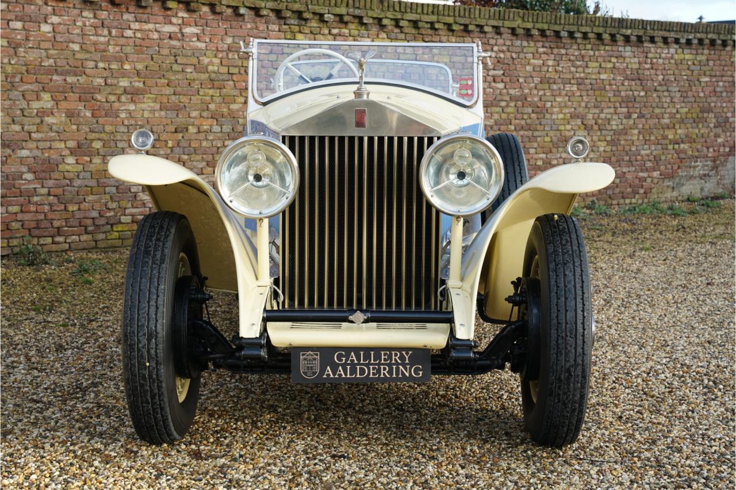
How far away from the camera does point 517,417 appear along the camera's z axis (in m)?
3.45

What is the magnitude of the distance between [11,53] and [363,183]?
17.4 feet

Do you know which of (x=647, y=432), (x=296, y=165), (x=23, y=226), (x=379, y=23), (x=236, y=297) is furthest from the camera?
(x=379, y=23)

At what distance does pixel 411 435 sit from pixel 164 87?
18.2 ft

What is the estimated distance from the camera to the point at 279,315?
2908 mm

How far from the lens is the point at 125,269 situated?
6766 millimetres

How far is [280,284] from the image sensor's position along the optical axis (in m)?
3.16

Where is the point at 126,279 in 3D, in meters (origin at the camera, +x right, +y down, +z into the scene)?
(-1.03, 0.15, 2.88)

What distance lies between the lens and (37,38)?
6758 millimetres

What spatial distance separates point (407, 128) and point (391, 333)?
35.7 inches

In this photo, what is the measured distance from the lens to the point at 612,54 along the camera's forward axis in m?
9.93

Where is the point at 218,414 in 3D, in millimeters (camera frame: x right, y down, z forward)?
(-761, 865, 3447)

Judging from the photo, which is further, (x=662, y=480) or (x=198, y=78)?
(x=198, y=78)

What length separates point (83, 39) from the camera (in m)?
6.98

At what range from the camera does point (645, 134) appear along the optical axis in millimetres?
10391

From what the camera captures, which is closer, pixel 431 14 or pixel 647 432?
pixel 647 432

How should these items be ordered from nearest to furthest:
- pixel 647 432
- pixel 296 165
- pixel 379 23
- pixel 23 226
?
pixel 296 165, pixel 647 432, pixel 23 226, pixel 379 23

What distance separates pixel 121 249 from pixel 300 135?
5.15 m

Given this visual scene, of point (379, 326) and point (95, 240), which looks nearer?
point (379, 326)

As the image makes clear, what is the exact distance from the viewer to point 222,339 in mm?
2996

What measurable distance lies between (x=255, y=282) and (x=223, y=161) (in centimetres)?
59

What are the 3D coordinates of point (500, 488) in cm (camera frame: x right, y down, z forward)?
(54, 99, 274)

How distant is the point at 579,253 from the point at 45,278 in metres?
5.35
